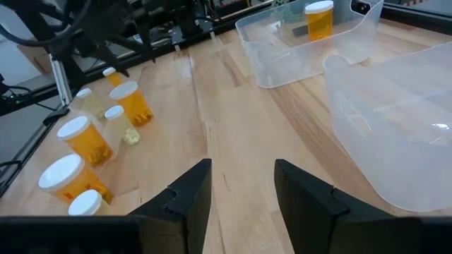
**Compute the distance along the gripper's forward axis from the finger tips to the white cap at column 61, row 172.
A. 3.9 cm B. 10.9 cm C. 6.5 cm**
B. 10.9 cm

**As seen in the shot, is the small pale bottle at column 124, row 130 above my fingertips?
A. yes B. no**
A. yes

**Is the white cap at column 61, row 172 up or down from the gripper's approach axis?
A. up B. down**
B. down

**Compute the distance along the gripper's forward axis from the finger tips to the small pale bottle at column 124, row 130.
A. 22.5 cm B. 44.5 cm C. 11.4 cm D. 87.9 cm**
A. 22.5 cm

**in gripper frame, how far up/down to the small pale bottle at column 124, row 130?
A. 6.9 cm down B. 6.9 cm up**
A. 6.9 cm down

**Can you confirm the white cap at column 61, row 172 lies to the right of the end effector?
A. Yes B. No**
B. No

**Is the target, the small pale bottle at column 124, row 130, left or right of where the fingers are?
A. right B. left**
B. left

